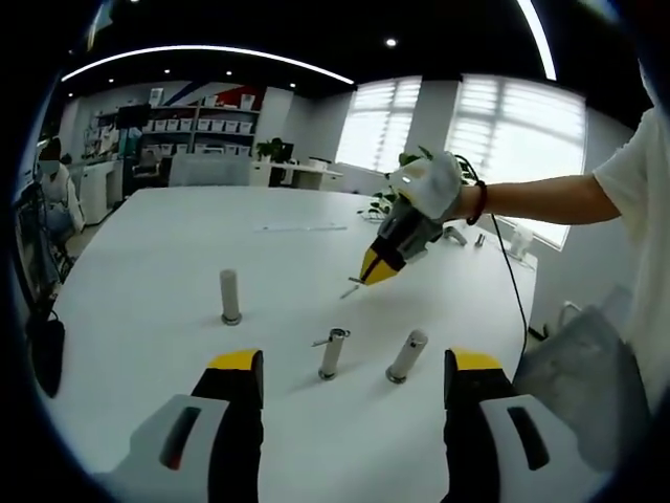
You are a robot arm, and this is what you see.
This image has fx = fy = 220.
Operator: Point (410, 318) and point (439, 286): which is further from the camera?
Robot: Point (439, 286)
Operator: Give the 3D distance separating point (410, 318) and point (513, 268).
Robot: Approximately 30.9 in
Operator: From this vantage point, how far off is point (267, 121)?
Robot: Approximately 168.8 in
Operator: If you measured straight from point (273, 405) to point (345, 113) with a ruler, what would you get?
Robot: Approximately 189.7 in
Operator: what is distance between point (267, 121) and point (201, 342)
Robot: Approximately 218.6 in
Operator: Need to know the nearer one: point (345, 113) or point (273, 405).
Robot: Point (273, 405)
